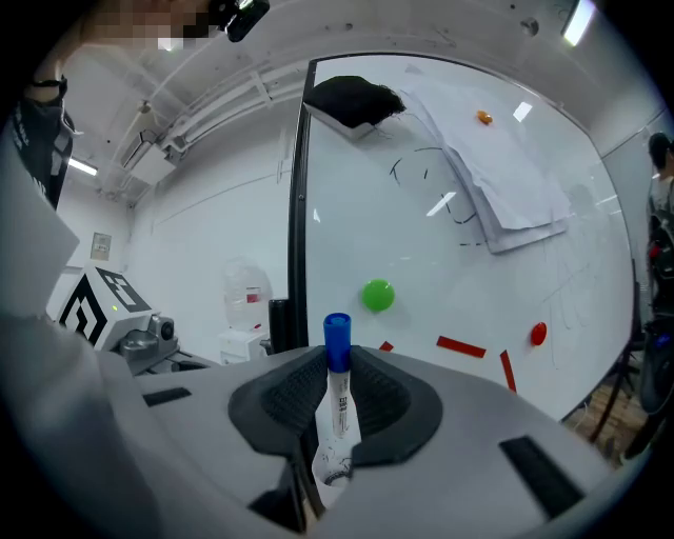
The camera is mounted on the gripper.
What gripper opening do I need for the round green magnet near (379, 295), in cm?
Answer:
3.0cm
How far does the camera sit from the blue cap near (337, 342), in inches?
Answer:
3.9in
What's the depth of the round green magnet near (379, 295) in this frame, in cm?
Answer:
13.9cm
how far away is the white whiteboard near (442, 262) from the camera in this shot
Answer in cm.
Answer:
14.2cm
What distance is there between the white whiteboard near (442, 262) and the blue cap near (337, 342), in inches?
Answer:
4.9in
